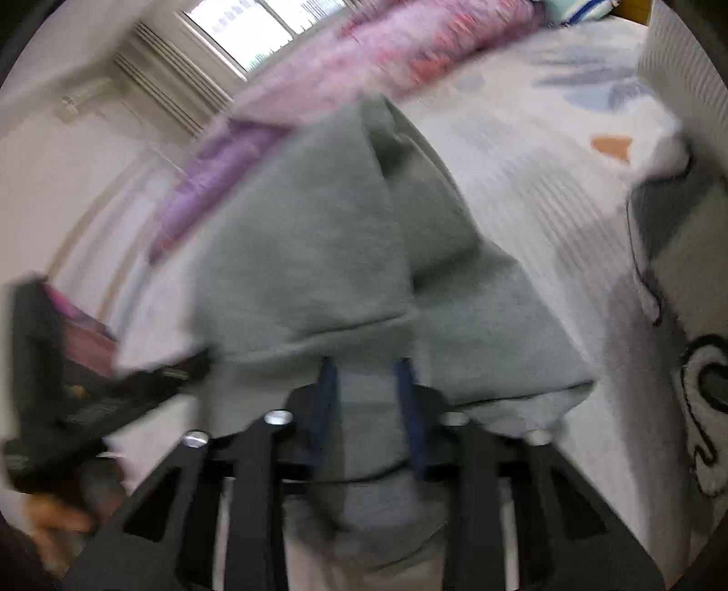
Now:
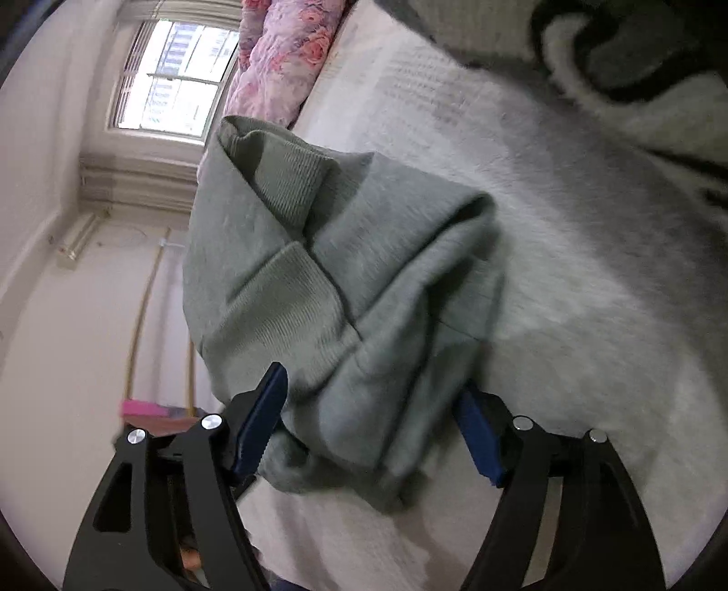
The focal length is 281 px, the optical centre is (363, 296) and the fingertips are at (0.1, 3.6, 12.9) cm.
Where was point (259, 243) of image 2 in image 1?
[381, 295]
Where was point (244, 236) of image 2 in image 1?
[360, 272]
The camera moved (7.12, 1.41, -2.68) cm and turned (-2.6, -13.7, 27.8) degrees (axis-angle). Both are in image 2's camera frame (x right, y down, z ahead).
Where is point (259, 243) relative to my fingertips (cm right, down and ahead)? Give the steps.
Same point in image 1: (381, 295)
Lens distortion: small
Corrected for the turn = (381, 295) rotated by (2.6, 13.7, -27.8) degrees = (442, 257)
Shift in x = 442 − 259 = 183 px
Pixels from centre = 442 − 363 = 79 px
Depth = (focal length × move right − pixels from centre × move ahead) ÷ shift = (281 × 7.12 − 79 × (-2.68)) ÷ 183 = (2000.72 − (-211.72)) ÷ 183 = 2212.44 ÷ 183 = 12.1 cm
Right of the camera ≈ -4.8 cm
Down from the camera ≈ -2.4 cm
Offset = (right, down, depth) − fingertips = (-4.8, -2.4, 12.1) − (0.1, 3.6, 12.9) = (-4.9, -6.0, -0.8) cm
Is that point where the fingertips would close? no
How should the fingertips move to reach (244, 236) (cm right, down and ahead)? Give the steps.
Same point in image 1: (360, 272)
Lens distortion: small
Corrected for the turn = (360, 272) rotated by (2.6, 13.7, -27.8) degrees = (411, 247)
Shift in x = 411 − 244 = 167 px
Pixels from centre = 411 − 363 = 48 px
Depth = (focal length × move right − pixels from centre × move ahead) ÷ shift = (281 × 7.12 − 48 × (-2.68)) ÷ 167 = (2000.72 − (-128.64)) ÷ 167 = 2129.36 ÷ 167 = 12.8 cm
Right of the camera ≈ -5.9 cm
Down from the camera ≈ -3.0 cm
Offset = (right, down, depth) − fingertips = (-5.9, -3.0, 12.8) − (0.1, 3.6, 12.9) = (-6.0, -6.6, -0.1) cm
Is that point where the fingertips would close? no
